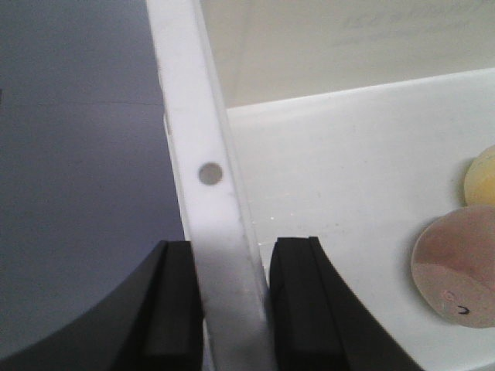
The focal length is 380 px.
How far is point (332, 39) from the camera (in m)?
0.29
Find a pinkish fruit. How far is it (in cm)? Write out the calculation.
Pixel: (456, 270)
Edge pixels: (452, 212), (452, 321)
Span in pixels = 321 − 212 = 109 px
Real span ≈ 7.6 cm
Distance from the camera = focal length × real span / span in pixels = 380 × 7.6 / 109 = 26.5 cm
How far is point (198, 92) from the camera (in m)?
0.10
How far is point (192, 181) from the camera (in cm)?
9.3
